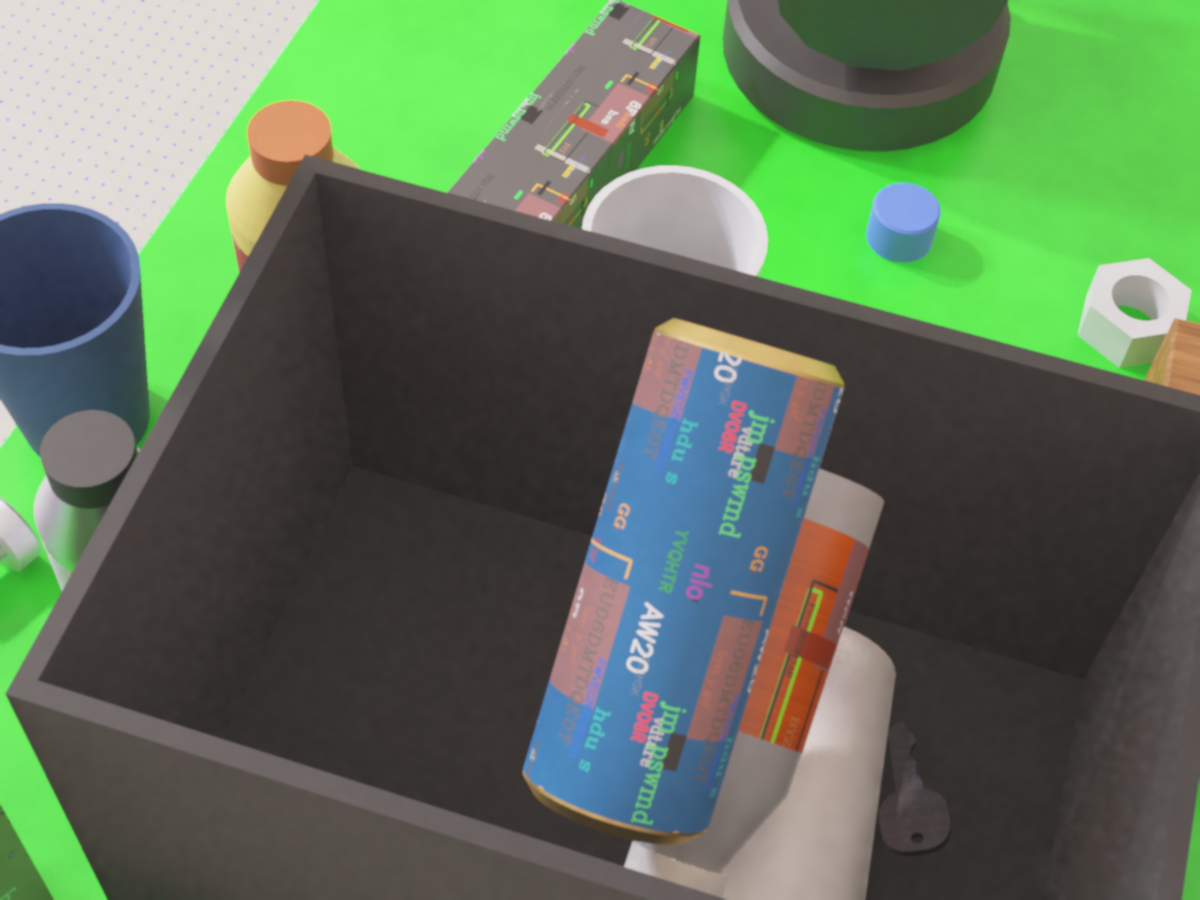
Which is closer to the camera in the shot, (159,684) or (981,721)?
(159,684)

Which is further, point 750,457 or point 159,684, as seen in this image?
point 159,684

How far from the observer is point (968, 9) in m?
0.769

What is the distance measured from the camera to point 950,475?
609 mm

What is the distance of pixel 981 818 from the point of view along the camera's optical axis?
0.652 m

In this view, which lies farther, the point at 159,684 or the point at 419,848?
the point at 159,684

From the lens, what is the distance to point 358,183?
58.3 cm

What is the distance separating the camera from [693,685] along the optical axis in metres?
0.482

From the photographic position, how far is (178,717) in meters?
0.603

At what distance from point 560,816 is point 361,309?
18.8 cm

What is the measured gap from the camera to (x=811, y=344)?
1.895 feet

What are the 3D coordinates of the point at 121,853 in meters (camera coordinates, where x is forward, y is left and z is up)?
(0.559, 0.144, -0.121)

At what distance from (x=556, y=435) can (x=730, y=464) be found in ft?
0.633

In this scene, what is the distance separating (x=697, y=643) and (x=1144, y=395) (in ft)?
0.545

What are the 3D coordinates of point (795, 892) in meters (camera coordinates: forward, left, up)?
(0.560, -0.059, -0.133)

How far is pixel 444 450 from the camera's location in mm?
694

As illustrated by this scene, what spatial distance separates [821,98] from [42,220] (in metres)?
0.332

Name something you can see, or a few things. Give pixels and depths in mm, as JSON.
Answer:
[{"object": "cylinder", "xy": [903, 222], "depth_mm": 782}, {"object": "cup", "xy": [61, 303], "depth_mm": 714}]
